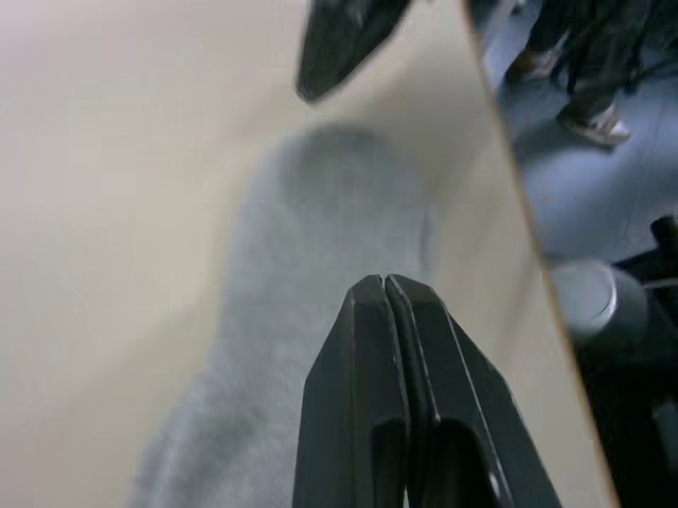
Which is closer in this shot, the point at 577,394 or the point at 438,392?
the point at 438,392

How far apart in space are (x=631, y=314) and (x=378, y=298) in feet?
1.337

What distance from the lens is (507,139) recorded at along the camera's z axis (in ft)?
0.845

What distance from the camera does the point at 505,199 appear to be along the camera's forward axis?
8.89 inches

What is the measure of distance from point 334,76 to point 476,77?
6.76 inches

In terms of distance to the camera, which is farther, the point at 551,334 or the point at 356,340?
the point at 551,334

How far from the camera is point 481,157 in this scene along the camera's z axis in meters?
0.240

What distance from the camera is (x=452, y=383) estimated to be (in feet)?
0.203

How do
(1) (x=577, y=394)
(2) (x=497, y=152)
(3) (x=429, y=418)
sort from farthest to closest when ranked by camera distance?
(2) (x=497, y=152) > (1) (x=577, y=394) > (3) (x=429, y=418)

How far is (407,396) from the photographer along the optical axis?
62 mm

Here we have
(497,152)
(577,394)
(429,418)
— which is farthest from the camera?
(497,152)

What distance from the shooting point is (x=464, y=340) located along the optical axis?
7.0 centimetres

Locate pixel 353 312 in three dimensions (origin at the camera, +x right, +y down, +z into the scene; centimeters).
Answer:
(0.2, 1.1, 7.4)

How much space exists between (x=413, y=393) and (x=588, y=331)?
1.283 ft

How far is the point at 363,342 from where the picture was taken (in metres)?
0.067

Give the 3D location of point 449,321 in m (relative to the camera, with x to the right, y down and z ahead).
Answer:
(0.019, 0.012, 0.073)

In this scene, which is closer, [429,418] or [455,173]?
[429,418]

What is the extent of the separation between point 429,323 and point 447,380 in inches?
0.44

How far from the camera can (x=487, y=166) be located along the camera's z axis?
9.33 inches

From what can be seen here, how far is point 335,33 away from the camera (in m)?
0.142

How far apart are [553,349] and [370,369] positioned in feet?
0.500

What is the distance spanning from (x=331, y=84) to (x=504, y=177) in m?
0.131

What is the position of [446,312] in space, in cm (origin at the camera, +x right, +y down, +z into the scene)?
(1.9, 1.1, 7.5)
